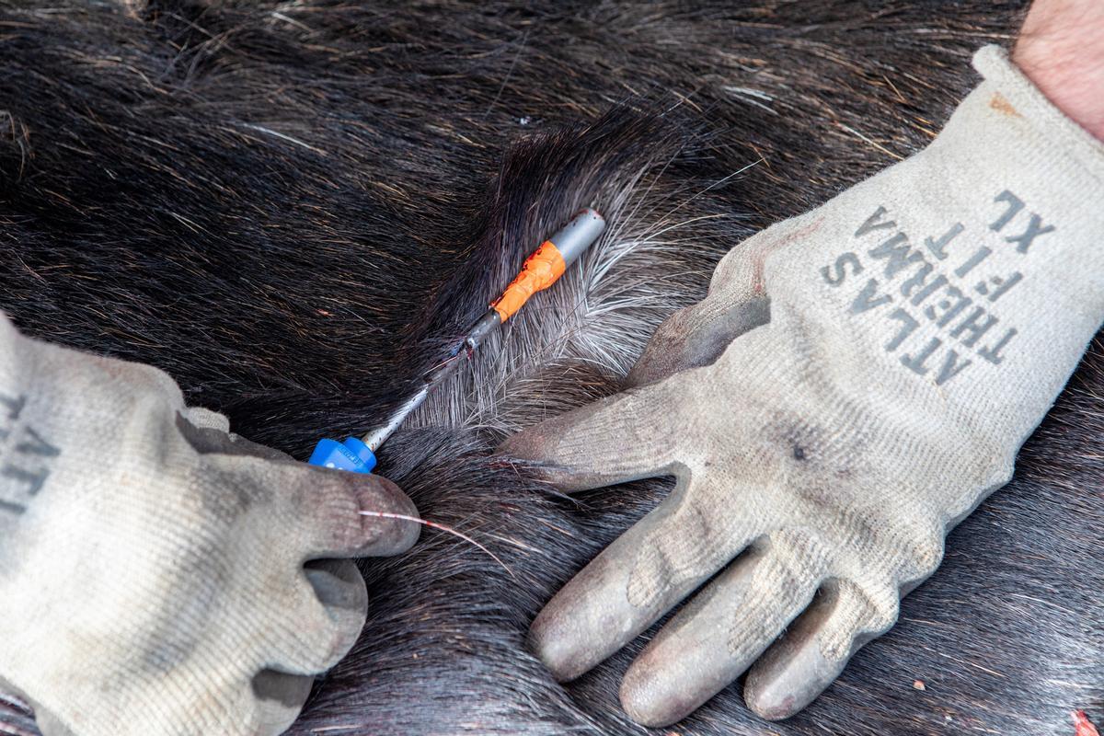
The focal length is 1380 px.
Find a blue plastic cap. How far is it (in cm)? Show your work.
Location: (343, 454)
Endpoints: (311, 453), (374, 458)
Span in pixels = sqrt((374 - 311)**2 + (458 - 453)**2) = 63 px
Real span ~ 2.1 cm
Distance from the camera = focal length * real span / span in pixels = 1380 * 2.1 / 63 = 46.0 cm
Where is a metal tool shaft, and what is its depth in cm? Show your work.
Location: (492, 321)
Endpoints: (369, 447), (598, 215)
Span in pixels = sqrt((598 - 369)**2 + (447 - 215)**2) = 326 px
Real span ~ 11.5 cm
Distance from the camera = focal length * real span / span in pixels = 1380 * 11.5 / 326 = 48.7 cm
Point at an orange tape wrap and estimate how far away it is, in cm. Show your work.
Location: (531, 280)
Endpoints: (498, 316), (558, 249)
Span in pixels = sqrt((558 - 498)**2 + (316 - 249)**2) = 90 px
Real span ~ 3.2 cm
Distance from the camera = focal length * real span / span in pixels = 1380 * 3.2 / 90 = 49.1 cm
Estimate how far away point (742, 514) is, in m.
0.429
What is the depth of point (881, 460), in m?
0.437
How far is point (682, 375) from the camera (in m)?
0.449
